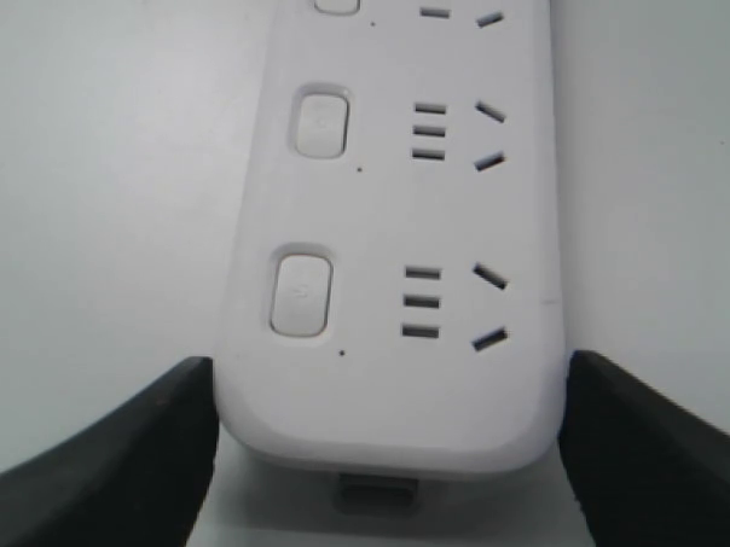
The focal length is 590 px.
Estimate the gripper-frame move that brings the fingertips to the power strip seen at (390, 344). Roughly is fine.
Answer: Move the gripper 0cm left, 2cm up and 1cm back.
